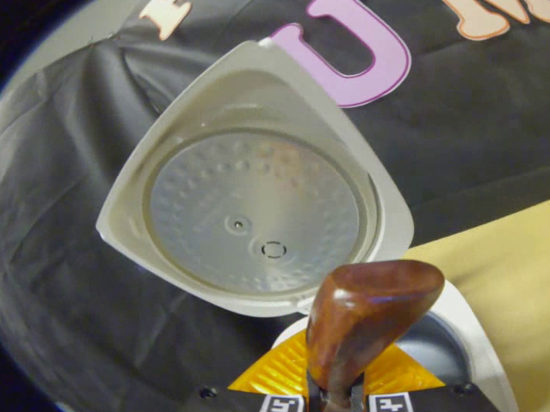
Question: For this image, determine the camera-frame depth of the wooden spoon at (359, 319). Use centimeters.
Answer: 5.5 centimeters

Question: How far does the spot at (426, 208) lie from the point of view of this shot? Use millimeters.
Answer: 513 millimeters

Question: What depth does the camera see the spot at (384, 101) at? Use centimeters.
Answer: 42.4 centimeters

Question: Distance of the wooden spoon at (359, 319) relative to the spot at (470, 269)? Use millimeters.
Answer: 384 millimeters

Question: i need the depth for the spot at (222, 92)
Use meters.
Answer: 0.128 meters

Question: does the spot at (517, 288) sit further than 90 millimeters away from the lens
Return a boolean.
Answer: True

